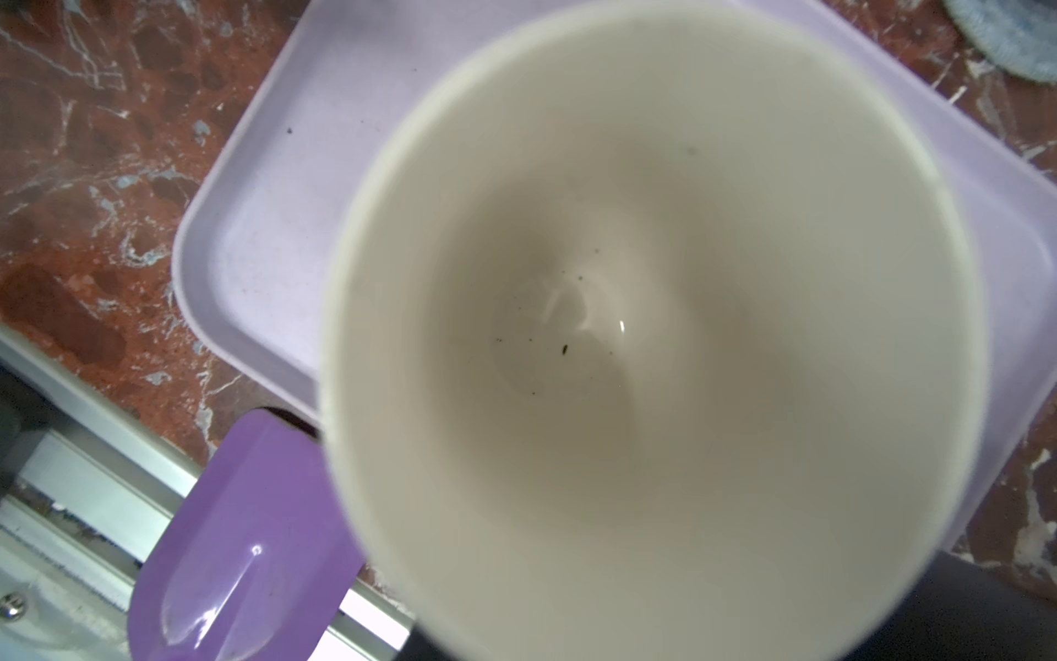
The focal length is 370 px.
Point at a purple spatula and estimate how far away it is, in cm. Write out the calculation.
Location: (245, 544)
Endpoints: (176, 513), (334, 616)
Span in pixels = √((334 - 176)² + (616 - 513)²) = 189 px
Actual span ≈ 6.9 cm
Depth = focal length · actual span / span in pixels = 370 · 6.9 / 189 = 13.5 cm
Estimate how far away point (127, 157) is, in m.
0.146
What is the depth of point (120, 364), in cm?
14.9
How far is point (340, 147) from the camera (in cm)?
14.5
